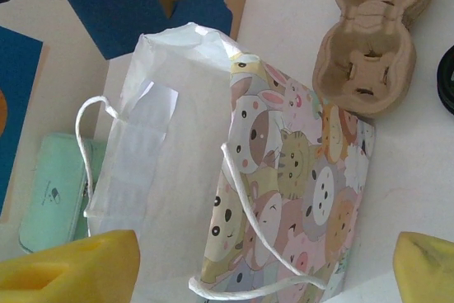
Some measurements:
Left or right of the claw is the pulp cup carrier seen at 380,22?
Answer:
right
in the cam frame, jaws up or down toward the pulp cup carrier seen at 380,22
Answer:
up
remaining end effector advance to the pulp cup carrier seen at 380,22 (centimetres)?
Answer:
29.8 cm
